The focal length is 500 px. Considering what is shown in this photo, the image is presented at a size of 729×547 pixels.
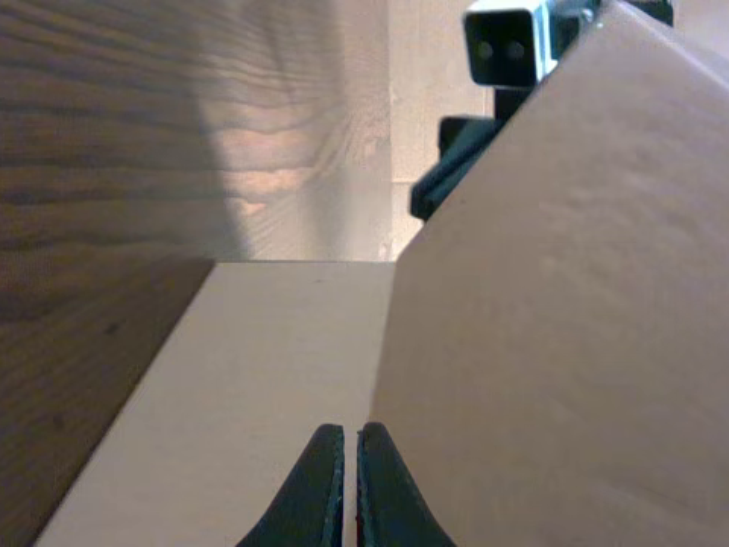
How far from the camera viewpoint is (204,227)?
0.254m

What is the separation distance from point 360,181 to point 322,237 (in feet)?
0.662

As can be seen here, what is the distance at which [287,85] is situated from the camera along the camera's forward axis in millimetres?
375

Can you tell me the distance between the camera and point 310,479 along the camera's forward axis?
2.72 inches

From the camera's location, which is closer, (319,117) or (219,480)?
(219,480)

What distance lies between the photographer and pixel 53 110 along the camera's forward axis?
15.6 cm

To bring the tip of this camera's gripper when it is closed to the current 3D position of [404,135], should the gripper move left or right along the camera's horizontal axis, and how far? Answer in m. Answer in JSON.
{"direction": "right", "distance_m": 0.082}

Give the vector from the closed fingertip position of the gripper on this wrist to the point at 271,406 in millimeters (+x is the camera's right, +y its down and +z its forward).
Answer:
(-30, 14, 83)

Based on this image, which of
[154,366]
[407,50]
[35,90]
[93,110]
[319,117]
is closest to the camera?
[35,90]

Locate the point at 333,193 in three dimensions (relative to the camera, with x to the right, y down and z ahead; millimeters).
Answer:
(-33, -84, 522)

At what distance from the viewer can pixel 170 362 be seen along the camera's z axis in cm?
20.9

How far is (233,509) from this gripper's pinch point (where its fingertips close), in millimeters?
70

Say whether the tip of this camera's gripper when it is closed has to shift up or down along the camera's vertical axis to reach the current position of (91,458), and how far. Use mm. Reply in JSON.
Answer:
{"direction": "down", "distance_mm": 33}

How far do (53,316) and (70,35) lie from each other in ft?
0.311

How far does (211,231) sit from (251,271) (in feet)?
0.103

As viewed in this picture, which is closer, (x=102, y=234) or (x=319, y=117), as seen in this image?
(x=102, y=234)

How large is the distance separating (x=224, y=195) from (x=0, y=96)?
5.57 inches

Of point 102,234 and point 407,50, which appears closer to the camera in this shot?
point 102,234

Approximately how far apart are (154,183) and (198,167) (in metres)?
0.039

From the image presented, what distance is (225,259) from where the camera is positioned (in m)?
0.280

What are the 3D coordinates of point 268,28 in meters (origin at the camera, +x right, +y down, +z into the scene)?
(-0.066, -0.167, 0.332)

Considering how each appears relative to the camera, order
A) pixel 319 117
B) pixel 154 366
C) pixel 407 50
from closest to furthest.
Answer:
pixel 154 366 → pixel 319 117 → pixel 407 50

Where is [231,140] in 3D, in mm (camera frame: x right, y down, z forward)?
(-77, -77, 284)

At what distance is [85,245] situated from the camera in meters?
0.171

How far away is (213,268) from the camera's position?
0.265 m

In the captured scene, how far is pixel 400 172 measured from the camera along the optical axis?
3.287ft
